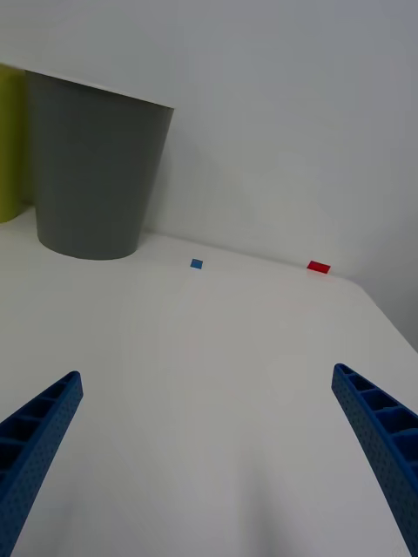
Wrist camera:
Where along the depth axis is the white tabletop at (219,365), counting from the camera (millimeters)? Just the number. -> 357
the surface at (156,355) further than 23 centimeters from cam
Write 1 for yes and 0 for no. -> 1
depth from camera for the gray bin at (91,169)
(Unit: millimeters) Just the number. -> 453
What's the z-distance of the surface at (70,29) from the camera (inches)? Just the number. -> 21.3
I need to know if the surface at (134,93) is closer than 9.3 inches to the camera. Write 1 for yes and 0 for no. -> 0
